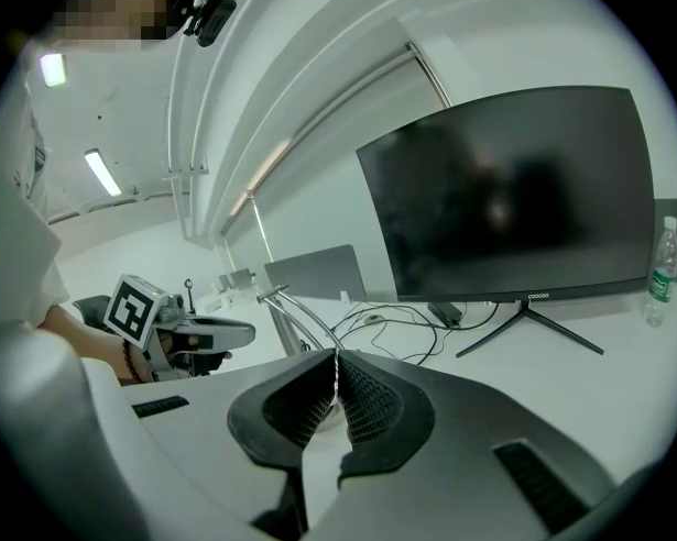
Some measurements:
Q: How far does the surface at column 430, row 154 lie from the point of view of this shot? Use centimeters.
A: 23.0 centimeters, roughly.
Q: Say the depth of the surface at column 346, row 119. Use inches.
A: I'd say 26.7 inches.
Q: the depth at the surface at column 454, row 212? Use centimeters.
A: Around 24.9 centimeters.
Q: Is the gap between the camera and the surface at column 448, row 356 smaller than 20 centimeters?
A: no
